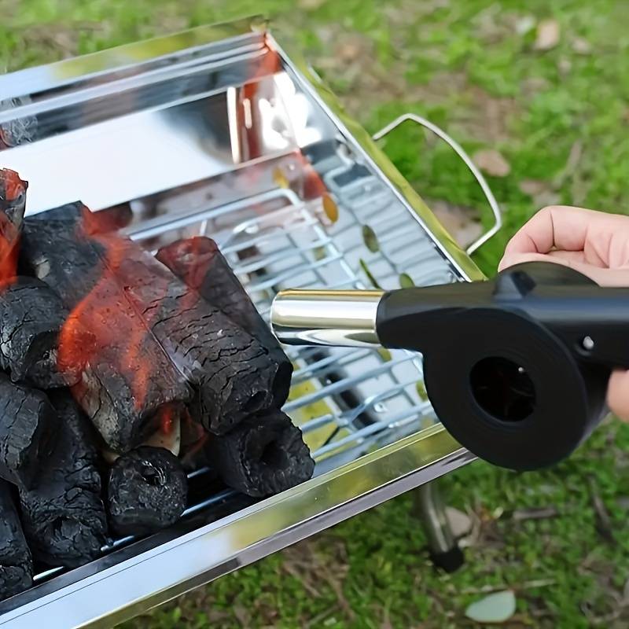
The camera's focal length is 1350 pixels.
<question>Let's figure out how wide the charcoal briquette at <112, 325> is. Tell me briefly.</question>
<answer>Around 5.0 centimeters, I'd say.</answer>
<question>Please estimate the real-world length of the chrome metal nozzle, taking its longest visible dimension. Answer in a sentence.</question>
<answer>I'd say 5.1 centimeters.</answer>
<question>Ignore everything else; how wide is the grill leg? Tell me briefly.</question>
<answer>Something like 1.8 centimeters.</answer>
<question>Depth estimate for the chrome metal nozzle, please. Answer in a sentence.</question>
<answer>It's roughly 65.4 centimeters from the lens.</answer>
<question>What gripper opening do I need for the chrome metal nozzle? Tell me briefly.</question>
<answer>Somewhere near 2.6 centimeters.</answer>
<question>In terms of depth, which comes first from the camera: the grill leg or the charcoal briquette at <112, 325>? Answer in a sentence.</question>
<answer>The charcoal briquette is the nearer one.</answer>
